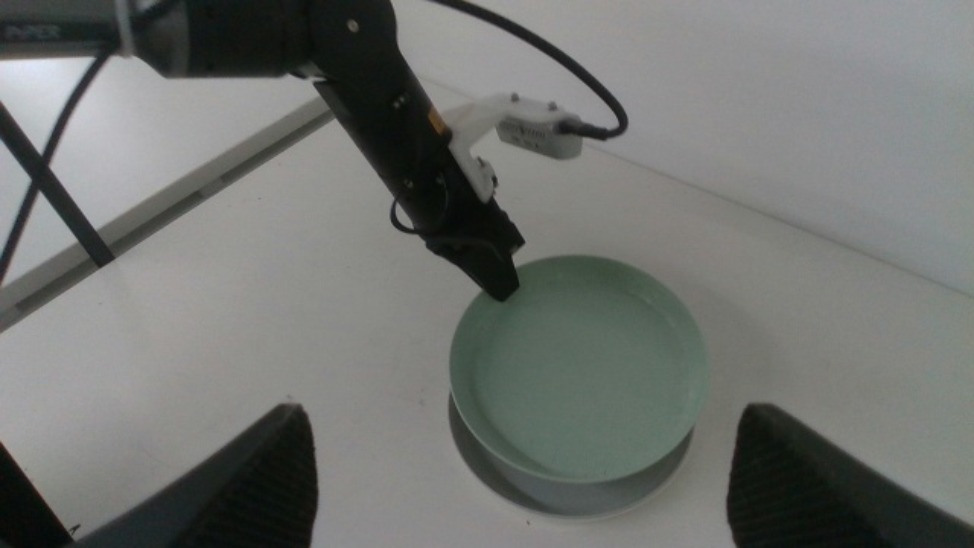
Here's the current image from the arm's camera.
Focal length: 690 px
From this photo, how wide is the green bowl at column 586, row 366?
My estimate is 18.1 cm.
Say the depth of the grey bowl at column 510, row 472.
I'd say 49.9 cm.
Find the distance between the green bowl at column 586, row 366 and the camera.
Close to 51.0 cm.
